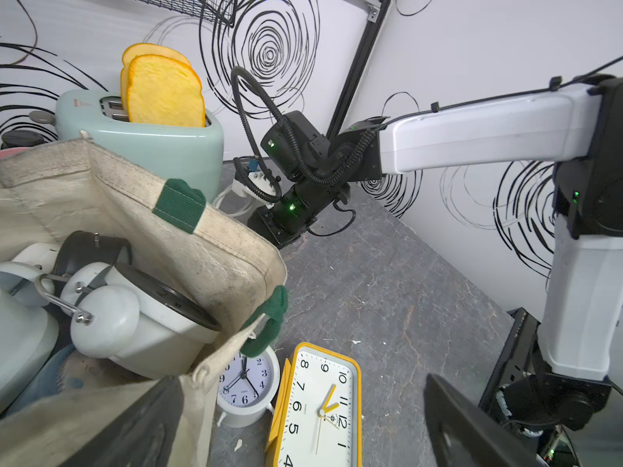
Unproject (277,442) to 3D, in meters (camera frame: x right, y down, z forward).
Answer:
(-0.035, 0.204, 0.269)

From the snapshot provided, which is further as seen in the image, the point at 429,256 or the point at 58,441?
the point at 429,256

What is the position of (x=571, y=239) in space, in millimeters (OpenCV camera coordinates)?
(273, 6, 282)

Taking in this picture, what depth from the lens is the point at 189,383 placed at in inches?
4.56

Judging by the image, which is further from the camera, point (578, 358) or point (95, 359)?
point (578, 358)

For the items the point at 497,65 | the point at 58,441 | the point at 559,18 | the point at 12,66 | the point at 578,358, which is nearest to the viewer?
the point at 58,441

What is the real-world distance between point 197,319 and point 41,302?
14.3 cm

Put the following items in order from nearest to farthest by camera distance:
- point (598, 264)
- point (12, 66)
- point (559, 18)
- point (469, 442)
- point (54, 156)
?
point (469, 442) → point (54, 156) → point (598, 264) → point (12, 66) → point (559, 18)

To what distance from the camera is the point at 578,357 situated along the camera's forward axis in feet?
1.07

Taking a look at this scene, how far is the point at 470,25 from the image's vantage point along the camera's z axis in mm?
616

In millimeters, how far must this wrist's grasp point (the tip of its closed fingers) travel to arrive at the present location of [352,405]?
290

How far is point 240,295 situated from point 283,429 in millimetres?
143

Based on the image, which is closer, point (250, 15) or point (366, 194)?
point (250, 15)

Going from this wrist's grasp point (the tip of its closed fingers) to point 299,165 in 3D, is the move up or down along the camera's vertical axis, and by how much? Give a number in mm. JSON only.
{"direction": "up", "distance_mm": 132}

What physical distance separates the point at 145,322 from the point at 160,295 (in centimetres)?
2.7

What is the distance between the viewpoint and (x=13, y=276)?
22.1cm

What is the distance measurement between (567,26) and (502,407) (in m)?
0.66

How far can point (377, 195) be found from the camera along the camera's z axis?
0.89m

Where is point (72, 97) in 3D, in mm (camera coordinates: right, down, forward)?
(-336, -179, 355)

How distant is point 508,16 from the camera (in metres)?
0.57

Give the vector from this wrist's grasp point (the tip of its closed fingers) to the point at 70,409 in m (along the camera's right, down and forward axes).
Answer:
(-0.102, 0.020, 0.014)

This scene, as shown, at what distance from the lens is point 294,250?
1.767ft

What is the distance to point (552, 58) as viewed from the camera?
537mm

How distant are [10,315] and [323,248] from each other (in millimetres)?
462

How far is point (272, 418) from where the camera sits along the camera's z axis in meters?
0.29

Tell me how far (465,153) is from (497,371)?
1.406 ft

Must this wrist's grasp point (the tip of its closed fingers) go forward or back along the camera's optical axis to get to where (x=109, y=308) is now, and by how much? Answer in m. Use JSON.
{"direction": "forward", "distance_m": 0.092}
